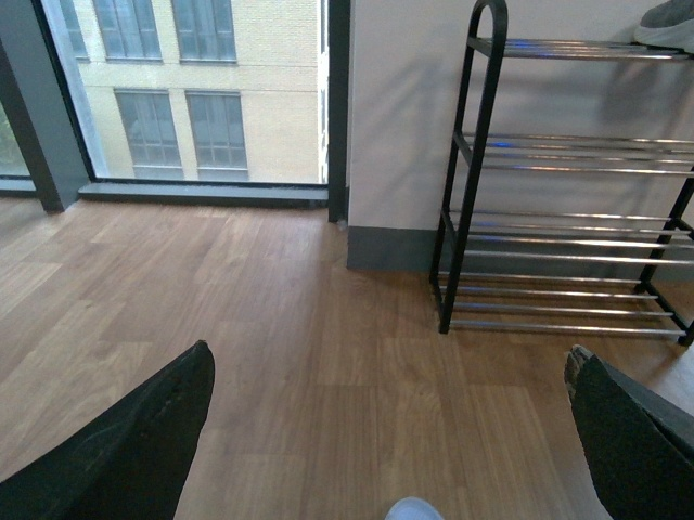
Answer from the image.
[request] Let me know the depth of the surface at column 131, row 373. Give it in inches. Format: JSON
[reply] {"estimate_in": 29.6}
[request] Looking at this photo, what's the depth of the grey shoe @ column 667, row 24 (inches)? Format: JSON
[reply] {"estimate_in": 25.5}
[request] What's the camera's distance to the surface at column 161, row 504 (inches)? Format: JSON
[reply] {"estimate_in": 3.1}
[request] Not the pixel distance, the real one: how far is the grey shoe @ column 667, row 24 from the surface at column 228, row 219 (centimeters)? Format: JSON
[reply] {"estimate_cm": 110.4}
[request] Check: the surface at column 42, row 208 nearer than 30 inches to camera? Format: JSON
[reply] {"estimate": false}
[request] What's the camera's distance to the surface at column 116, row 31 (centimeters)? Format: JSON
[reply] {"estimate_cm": 129.4}
